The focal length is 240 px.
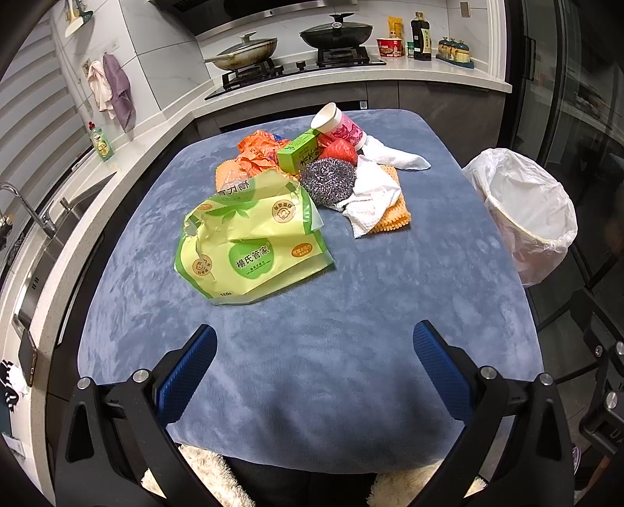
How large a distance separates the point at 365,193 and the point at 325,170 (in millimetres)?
69

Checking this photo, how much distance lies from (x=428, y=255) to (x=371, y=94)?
74.6cm

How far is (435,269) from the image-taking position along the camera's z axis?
24.5cm

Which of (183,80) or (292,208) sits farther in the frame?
(183,80)

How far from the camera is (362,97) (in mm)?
731

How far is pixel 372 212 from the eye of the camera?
10.80 inches

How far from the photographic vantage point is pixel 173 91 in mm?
773

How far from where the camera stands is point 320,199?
315 millimetres

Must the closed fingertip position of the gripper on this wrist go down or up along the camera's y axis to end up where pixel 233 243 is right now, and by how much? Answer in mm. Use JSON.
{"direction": "up", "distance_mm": 45}

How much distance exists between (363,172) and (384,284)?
0.17m

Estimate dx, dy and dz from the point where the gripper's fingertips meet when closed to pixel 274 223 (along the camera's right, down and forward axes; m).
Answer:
(-0.036, -0.063, 0.095)

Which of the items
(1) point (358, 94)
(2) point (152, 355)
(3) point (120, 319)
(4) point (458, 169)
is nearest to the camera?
(2) point (152, 355)

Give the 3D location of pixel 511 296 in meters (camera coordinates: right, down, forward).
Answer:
(0.231, 0.050, 0.204)

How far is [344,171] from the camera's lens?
315 millimetres

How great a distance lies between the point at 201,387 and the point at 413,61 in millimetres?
1260

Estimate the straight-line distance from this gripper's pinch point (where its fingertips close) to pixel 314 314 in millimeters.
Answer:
112

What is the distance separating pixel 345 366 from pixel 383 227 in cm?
16.4

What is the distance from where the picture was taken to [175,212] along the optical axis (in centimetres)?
39.7

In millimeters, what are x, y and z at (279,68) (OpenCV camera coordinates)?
(-137, -749, 755)

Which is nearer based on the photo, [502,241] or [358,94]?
[502,241]

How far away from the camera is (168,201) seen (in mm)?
430

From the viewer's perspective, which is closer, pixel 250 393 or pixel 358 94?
pixel 250 393

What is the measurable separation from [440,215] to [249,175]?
0.29m

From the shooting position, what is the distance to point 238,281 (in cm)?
23.9

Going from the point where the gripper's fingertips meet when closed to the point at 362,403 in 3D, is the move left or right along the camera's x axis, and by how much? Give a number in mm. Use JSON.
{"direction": "right", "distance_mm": 44}

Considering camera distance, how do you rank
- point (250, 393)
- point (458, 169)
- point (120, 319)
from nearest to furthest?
1. point (250, 393)
2. point (120, 319)
3. point (458, 169)

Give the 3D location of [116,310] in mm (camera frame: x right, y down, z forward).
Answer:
(-317, 92, 285)
